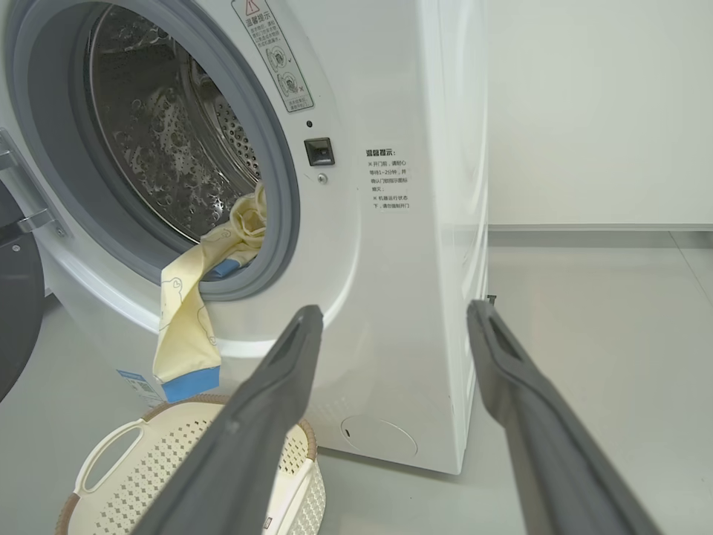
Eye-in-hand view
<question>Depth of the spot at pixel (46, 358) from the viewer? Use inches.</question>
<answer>about 37.2 inches</answer>
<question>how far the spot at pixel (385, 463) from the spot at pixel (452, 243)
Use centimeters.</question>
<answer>about 38.4 centimeters</answer>
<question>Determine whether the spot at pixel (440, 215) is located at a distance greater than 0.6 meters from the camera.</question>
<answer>no</answer>
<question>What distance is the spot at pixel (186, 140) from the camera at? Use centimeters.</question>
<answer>about 62.5 centimeters</answer>
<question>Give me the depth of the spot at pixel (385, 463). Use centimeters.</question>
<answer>about 54.3 centimeters</answer>
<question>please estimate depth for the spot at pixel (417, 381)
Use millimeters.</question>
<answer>about 390 millimeters</answer>
